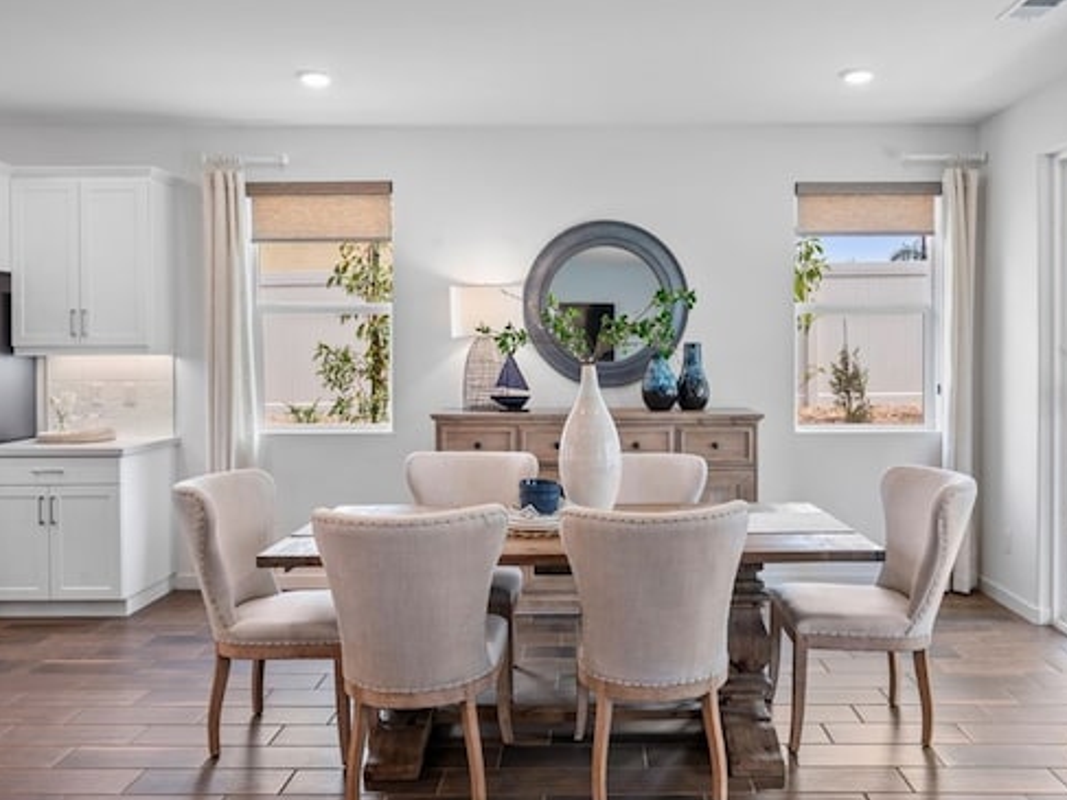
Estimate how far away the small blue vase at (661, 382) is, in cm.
471.9
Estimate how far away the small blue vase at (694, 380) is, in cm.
476.2
